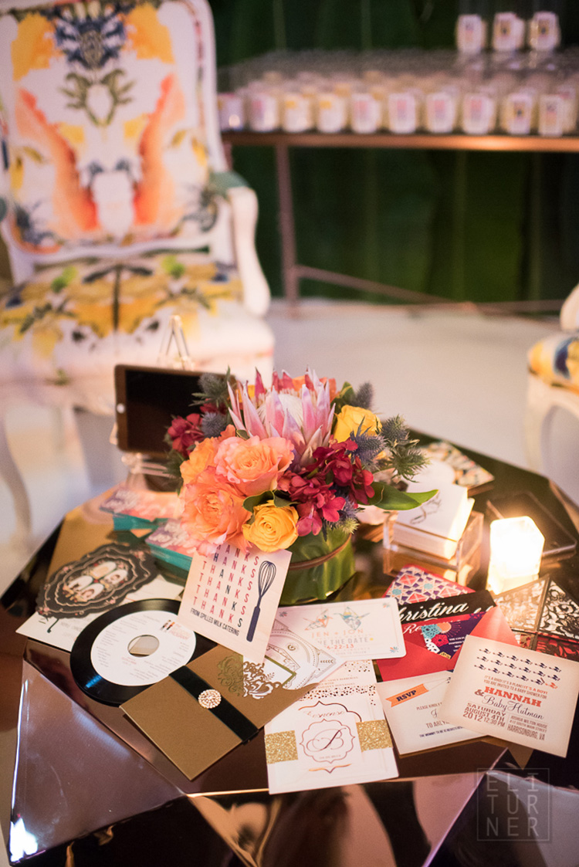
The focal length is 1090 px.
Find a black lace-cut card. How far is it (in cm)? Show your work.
Pixel: (96, 582)
Opposite edges: (37, 607), (152, 557)
Size in pixels = √((152 - 37)² + (607 - 557)²) = 125 px
Physical size ≈ 16.3 cm
Distance = focal length × physical size / size in pixels = 1090 × 16.3 / 125 = 142.1 cm
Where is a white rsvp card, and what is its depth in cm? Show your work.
Pixel: (331, 736)
Opposite edges: (270, 783), (378, 699)
Size in pixels = √((378 - 270)² + (783 - 699)²) = 137 px
Physical size ≈ 14.5 cm
Distance = focal length × physical size / size in pixels = 1090 × 14.5 / 137 = 115.4 cm
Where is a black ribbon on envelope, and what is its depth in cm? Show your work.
Pixel: (215, 703)
Opposite edges: (176, 669), (253, 736)
Size in pixels = √((253 - 176)² + (736 - 669)²) = 102 px
Physical size ≈ 11.3 cm
Distance = focal length × physical size / size in pixels = 1090 × 11.3 / 102 = 120.8 cm
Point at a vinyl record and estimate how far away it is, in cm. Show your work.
Pixel: (133, 649)
Opposite edges: (73, 675), (186, 627)
Size in pixels = √((186 - 73)² + (675 - 627)²) = 123 px
Physical size ≈ 14.5 cm
Distance = focal length × physical size / size in pixels = 1090 × 14.5 / 123 = 128.5 cm
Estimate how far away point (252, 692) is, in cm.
121.7
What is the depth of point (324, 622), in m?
1.31
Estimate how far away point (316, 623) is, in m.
1.31
